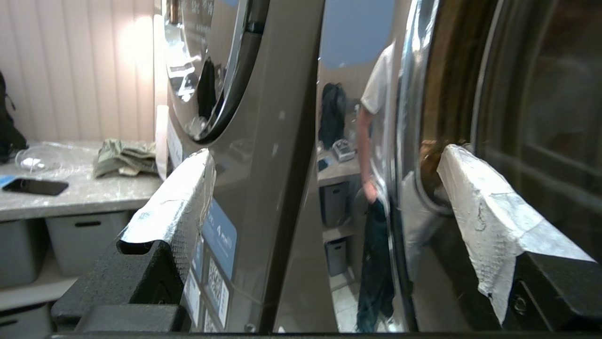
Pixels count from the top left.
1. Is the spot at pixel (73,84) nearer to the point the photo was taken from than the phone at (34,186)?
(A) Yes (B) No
B
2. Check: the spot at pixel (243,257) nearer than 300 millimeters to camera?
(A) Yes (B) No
B
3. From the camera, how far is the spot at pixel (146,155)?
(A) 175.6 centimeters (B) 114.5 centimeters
B
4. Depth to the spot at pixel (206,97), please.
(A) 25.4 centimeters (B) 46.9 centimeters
B
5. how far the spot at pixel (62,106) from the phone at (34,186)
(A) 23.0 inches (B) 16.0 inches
B
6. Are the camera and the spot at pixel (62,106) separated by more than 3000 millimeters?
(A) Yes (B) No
B
